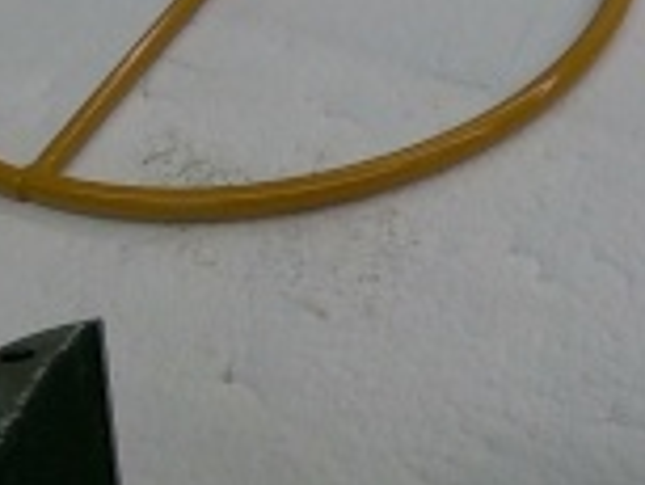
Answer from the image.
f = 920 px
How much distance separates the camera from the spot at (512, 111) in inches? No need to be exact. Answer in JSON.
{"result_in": 6}
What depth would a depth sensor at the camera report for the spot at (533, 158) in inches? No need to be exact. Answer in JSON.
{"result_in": 6}
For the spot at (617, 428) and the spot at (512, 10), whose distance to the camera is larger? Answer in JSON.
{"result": "spot at (512, 10)"}
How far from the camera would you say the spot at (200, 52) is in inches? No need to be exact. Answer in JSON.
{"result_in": 7}
